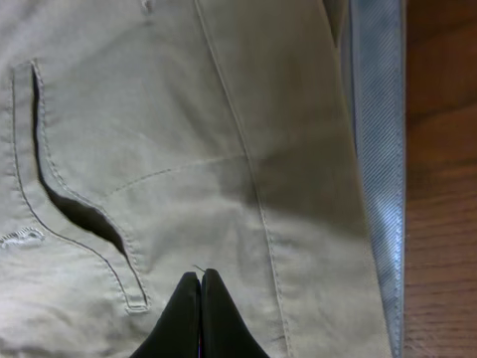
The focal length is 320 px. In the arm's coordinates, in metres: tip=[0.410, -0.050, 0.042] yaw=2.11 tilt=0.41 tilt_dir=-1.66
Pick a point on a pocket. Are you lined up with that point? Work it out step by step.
Pocket: pixel (79, 223)
Spot straight below the gripper: (233, 244)
Error right in the picture ≈ -0.078 m
Error up in the picture ≈ 0.000 m
Picture right, in the arm's axes = (cos(yaw), sin(yaw)) = (cos(2.11), sin(2.11)) = (-0.513, 0.858)
Picture up, in the arm's axes = (-sin(yaw), cos(yaw)) = (-0.858, -0.513)
Move = error right × picture right + error up × picture up = -0.078 × (-0.513, 0.858) + 0.000 × (-0.858, -0.513) = (0.040, -0.067) m
Goal = tip + move = (0.410, -0.050) + (0.040, -0.067) = (0.450, -0.117) m
Length of the move = √(0.040² + (-0.067)²) = 0.078 m
Lined up (within 0.02 m)? 0.078 ≥ 0.02, so no
